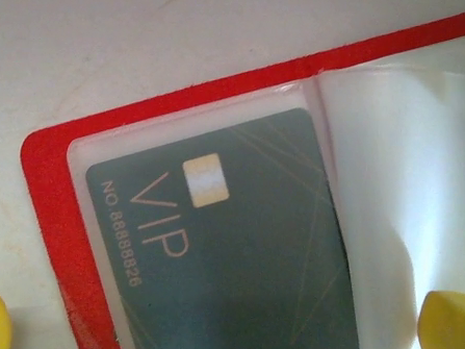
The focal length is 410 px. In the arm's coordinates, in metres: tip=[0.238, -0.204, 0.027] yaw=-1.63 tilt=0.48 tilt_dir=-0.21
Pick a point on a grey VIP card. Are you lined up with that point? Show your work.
Grey VIP card: at (237, 277)
Going straight down, the gripper lands at: (209, 301)
Error right in the picture ≈ 0.007 m
Error up in the picture ≈ 0.005 m
Picture right, in the arm's axes = (cos(yaw), sin(yaw)) = (cos(-1.63), sin(-1.63)) = (-0.059, -0.998)
Picture up, in the arm's axes = (-sin(yaw), cos(yaw)) = (0.998, -0.059)
Move = error right · picture right + error up · picture up = 0.007 · (-0.059, -0.998) + 0.005 · (0.998, -0.059) = (0.005, -0.007) m
Target = tip + move = (0.238, -0.204) + (0.005, -0.007) = (0.243, -0.211) m
Length of the move = √(0.005² + (-0.007)²) = 0.009 m
Lined up (within 0.02 m)? 0.009 < 0.02, so yes
